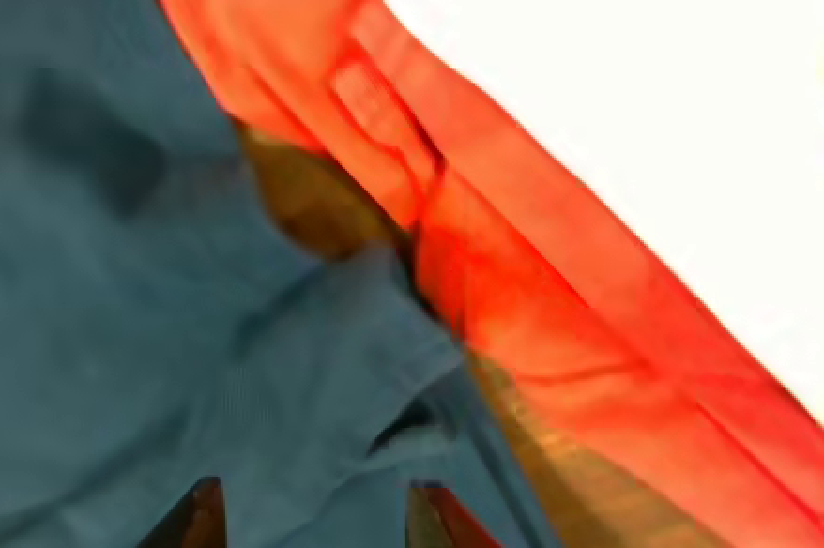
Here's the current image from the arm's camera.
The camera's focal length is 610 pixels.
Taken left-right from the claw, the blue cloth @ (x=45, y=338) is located 3.9 inches to the left.
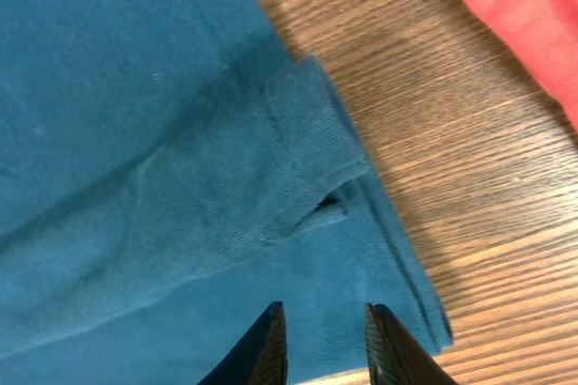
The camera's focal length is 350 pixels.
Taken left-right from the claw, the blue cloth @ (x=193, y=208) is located 2.2 inches to the left.
